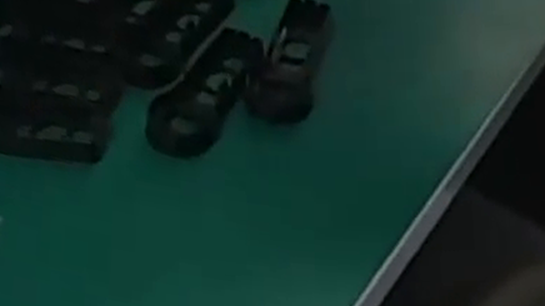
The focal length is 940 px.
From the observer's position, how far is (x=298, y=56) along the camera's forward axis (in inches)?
13.26

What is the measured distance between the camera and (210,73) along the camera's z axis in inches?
13.00

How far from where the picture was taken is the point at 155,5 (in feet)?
1.158

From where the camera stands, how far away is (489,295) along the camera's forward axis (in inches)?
19.84

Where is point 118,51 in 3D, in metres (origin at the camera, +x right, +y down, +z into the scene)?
(-0.054, -0.035, 0.333)

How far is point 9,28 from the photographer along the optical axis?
0.333 m

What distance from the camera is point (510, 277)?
51.0 centimetres

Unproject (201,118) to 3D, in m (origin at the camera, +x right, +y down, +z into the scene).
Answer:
(-0.024, -0.012, 0.315)

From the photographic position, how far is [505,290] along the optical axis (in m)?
0.506

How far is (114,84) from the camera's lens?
0.324 meters

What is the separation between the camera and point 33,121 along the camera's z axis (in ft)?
1.018

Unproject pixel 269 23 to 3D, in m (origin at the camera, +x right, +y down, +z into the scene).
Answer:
(-0.001, -0.046, 0.343)

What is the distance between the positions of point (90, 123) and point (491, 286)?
27.6 cm

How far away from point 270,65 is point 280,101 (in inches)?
0.74

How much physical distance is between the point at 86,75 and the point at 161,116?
0.035 meters
